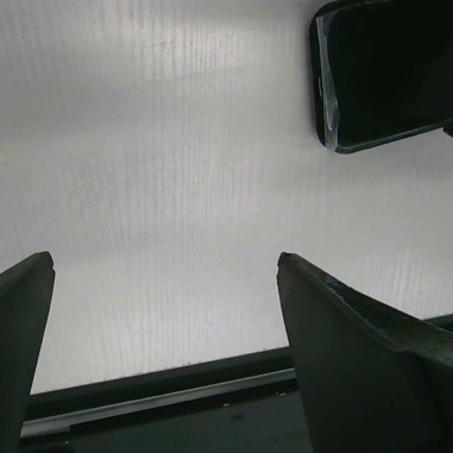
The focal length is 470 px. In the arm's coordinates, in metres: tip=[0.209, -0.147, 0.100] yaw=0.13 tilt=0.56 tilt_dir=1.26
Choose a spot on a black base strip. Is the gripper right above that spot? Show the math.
Black base strip: at (178, 416)
Going straight down, the gripper lands at: (121, 176)
Gap right in the image ≈ 0.031 m
Gap up in the image ≈ -0.167 m
Image right, in the arm's axes = (cos(yaw), sin(yaw)) = (cos(0.13), sin(0.13)) = (0.992, 0.130)
Image up, in the arm's axes = (-sin(yaw), cos(yaw)) = (-0.130, 0.992)
Move = gap right × image right + gap up × image up = 0.031 × (0.992, 0.130) + (-0.167) × (-0.130, 0.992) = (0.052, -0.162) m
Goal = tip + move = (0.209, -0.147) + (0.052, -0.162) = (0.261, -0.309) m
Distance to move = √(0.052² + (-0.162)²) = 0.170 m
Lined up (within 0.02 m)? 0.170 ≥ 0.02, so no
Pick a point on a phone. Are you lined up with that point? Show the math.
Phone: at (434, 58)
Going straight down, the gripper lands at: (121, 176)
Gap right in the image ≈ 0.160 m
Gap up in the image ≈ 0.054 m
Image right, in the arm's axes = (cos(yaw), sin(yaw)) = (cos(0.13), sin(0.13)) = (0.992, 0.130)
Image up, in the arm's axes = (-sin(yaw), cos(yaw)) = (-0.130, 0.992)
Move = gap right × image right + gap up × image up = 0.160 × (0.992, 0.130) + 0.054 × (-0.130, 0.992) = (0.152, 0.074) m
Goal = tip + move = (0.209, -0.147) + (0.152, 0.074) = (0.361, -0.073) m
Distance to move = √(0.152² + 0.074²) = 0.169 m
Lined up (within 0.02 m)? 0.169 ≥ 0.02, so no
